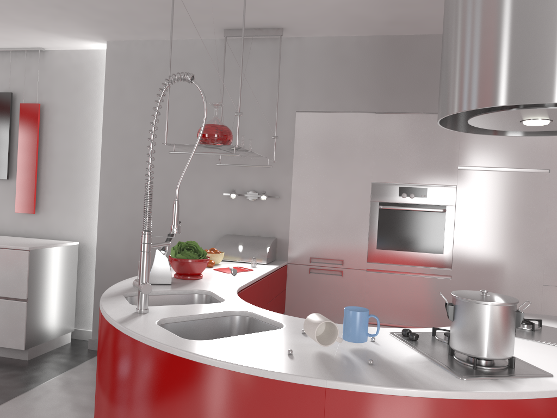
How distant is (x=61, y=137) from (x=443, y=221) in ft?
11.1

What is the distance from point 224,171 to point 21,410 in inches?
82.4

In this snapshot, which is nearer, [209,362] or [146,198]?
[209,362]

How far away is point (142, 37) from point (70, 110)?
1.03 metres

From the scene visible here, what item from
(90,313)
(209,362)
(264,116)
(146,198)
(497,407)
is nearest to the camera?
(497,407)

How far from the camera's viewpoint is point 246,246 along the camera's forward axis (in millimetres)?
3531

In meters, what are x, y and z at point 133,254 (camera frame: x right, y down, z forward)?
(-1.20, 0.38, 4.00)

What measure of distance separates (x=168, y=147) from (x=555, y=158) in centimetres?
286

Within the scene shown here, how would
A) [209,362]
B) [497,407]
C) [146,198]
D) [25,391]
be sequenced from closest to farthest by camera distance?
[497,407] → [209,362] → [146,198] → [25,391]

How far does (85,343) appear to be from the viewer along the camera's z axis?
4.24m

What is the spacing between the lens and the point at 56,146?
439 centimetres

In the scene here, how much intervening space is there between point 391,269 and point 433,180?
708 mm

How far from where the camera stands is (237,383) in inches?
52.0

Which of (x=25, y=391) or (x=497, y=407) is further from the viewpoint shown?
(x=25, y=391)

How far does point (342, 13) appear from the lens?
3.20 metres

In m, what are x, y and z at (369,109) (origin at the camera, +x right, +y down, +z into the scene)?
(0.68, -0.74, 3.58)

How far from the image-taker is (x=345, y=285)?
362 cm

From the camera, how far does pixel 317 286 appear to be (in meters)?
3.66

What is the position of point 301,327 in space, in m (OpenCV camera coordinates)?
(0.08, 0.43, 1.76)

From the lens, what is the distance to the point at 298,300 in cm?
370

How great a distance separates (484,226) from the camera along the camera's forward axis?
340cm

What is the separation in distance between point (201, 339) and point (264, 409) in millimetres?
642

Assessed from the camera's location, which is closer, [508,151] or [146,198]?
[146,198]
